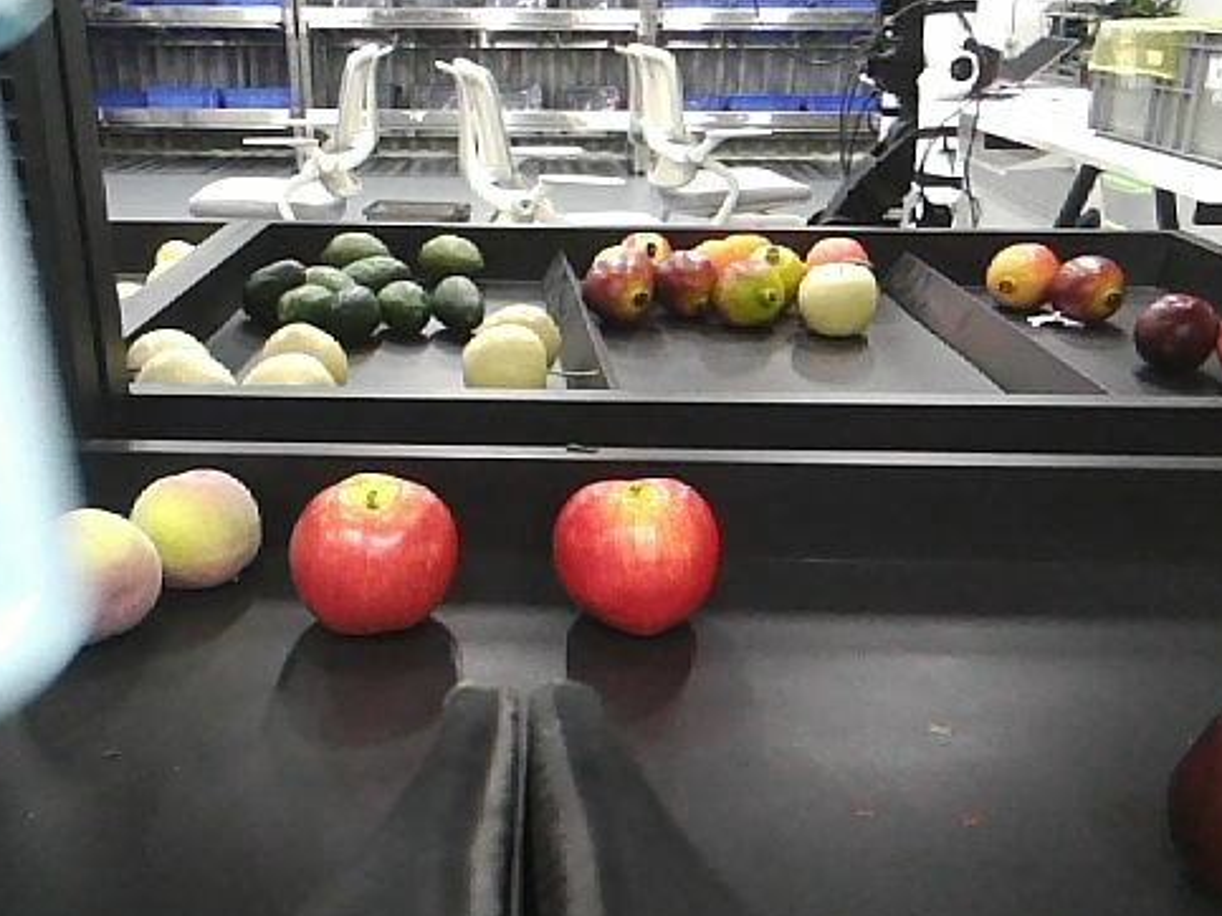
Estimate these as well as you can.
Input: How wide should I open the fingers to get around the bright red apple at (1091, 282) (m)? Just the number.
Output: 0.070
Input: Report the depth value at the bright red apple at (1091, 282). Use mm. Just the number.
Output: 1349
